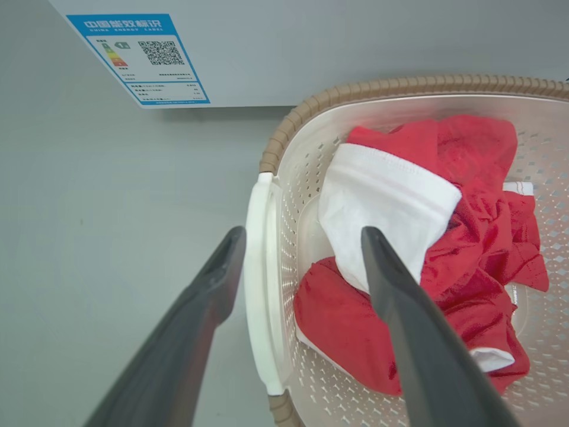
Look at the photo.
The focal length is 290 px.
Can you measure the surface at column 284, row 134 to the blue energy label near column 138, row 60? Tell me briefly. Close to 17.5 centimetres.
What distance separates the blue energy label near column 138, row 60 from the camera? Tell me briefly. About 26.2 centimetres.
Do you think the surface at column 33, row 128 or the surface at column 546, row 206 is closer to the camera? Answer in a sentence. The nearer one is the surface at column 546, row 206.
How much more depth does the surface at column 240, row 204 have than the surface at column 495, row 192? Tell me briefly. About 13.1 centimetres.
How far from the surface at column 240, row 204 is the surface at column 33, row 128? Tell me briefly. ~27.9 centimetres
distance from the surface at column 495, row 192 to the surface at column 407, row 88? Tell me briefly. About 10.7 centimetres, straight-line.
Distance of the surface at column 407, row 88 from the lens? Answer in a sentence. The depth is 18.5 centimetres.
